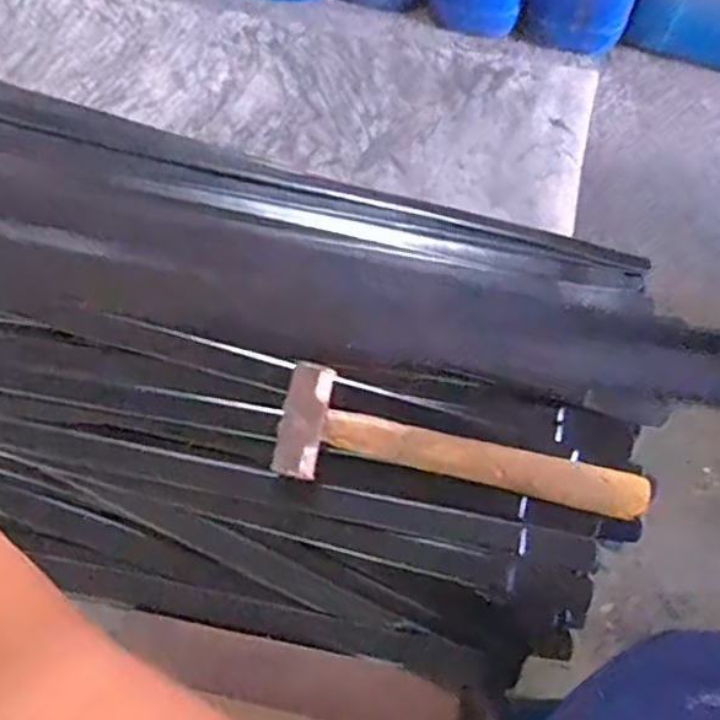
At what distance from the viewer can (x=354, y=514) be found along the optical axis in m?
0.612

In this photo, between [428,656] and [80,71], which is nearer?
[428,656]

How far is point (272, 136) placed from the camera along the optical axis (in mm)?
811

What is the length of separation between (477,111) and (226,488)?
0.519 m

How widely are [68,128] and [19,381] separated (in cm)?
32.9

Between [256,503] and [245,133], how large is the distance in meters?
0.437

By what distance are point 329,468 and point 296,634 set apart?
5.79 inches

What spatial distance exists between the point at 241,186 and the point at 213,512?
0.357 m

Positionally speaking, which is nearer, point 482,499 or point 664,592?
point 482,499

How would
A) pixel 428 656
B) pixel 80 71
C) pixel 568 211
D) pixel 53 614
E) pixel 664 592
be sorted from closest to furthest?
1. pixel 53 614
2. pixel 428 656
3. pixel 568 211
4. pixel 80 71
5. pixel 664 592

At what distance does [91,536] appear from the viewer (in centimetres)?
62.7

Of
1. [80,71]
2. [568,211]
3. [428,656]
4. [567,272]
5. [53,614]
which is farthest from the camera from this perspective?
[80,71]

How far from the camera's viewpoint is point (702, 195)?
1626 millimetres

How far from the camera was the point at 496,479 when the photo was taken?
0.609 metres

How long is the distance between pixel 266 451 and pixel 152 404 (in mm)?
118

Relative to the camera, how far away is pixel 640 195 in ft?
5.502

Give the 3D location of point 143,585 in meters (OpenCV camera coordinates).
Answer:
(-0.195, 0.203, 0.617)

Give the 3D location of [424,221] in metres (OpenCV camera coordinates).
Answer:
(0.070, -0.148, 0.750)

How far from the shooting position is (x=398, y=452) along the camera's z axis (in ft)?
2.009

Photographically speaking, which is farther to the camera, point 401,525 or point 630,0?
point 630,0

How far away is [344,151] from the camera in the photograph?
802 millimetres

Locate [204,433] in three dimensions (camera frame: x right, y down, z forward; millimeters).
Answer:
(-144, 69, 642)

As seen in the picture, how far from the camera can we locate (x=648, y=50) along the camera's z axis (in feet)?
5.796
